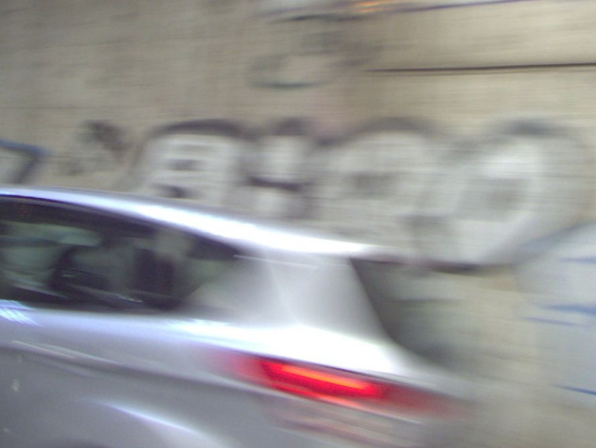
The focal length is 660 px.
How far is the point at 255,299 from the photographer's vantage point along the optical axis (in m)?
2.11

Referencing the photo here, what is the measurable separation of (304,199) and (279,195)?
0.70 ft

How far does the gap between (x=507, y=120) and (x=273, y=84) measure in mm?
1693

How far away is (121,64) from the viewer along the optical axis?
5658 mm

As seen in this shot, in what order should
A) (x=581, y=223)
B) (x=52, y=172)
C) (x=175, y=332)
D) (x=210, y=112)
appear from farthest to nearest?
(x=52, y=172), (x=210, y=112), (x=581, y=223), (x=175, y=332)

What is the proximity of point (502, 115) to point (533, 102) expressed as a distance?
0.19 metres

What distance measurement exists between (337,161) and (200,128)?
1233 millimetres

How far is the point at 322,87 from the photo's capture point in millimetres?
4780

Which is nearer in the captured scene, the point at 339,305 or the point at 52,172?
the point at 339,305

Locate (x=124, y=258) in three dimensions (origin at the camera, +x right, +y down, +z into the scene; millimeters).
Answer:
(-617, 117, 2299)

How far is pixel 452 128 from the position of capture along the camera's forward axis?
4.33 meters

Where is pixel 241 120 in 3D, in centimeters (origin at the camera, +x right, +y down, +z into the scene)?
(-44, -75, 505)

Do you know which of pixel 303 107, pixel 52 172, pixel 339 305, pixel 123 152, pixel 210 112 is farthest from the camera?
pixel 52 172

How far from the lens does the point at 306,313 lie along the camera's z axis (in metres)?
2.06

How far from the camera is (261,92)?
16.4ft

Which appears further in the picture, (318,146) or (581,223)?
(318,146)

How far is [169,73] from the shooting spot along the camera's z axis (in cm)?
543

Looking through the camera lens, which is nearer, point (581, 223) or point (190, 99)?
point (581, 223)

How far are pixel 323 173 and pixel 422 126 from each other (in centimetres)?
74

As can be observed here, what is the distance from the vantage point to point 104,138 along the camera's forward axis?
5630 mm

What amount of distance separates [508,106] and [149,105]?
112 inches

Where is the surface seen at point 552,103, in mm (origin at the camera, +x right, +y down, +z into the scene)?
(1496, -686, 4079)

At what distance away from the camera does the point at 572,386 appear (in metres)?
3.90
